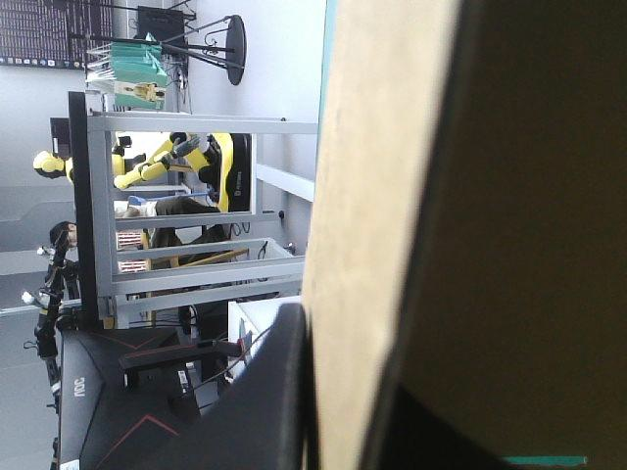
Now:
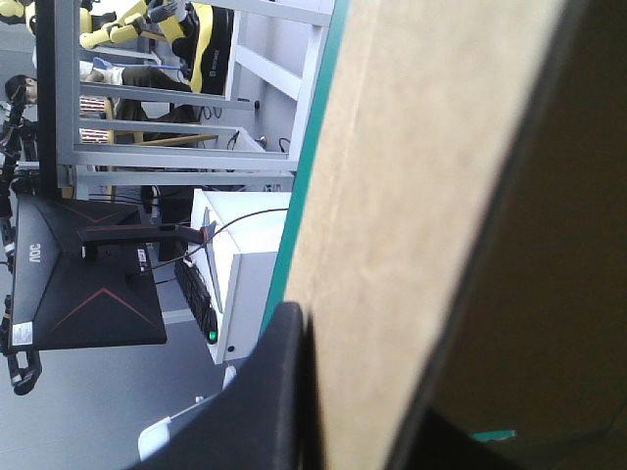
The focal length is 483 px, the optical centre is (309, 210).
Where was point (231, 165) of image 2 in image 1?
[263, 274]
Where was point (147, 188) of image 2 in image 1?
[184, 309]
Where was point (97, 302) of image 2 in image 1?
[141, 430]
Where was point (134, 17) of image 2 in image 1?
[162, 154]
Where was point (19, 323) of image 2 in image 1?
[66, 462]
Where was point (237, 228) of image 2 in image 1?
hidden
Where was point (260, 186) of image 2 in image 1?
[293, 291]
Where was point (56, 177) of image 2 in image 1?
[97, 310]
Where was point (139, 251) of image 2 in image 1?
[180, 372]
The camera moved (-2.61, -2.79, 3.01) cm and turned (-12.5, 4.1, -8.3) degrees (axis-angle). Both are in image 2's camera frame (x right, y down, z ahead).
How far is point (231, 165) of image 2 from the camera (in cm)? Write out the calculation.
Same point in image 1: (263, 274)
Lens distortion: small
With the camera's turn undone = (263, 274) rotated by (12.5, -4.1, 8.3) degrees = (227, 159)
Disparity in y = 159 - 165 = -6 px, too small to triangulate
Estimated depth ~ 196.9 cm
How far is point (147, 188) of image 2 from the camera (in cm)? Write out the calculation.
Same point in image 1: (184, 309)
Lens distortion: small
With the camera's turn undone = (184, 309) rotated by (12.5, -4.1, 8.3) degrees = (143, 182)
Disparity in y = 182 - 188 = -6 px, too small to triangulate
Estimated depth ~ 203.8 cm
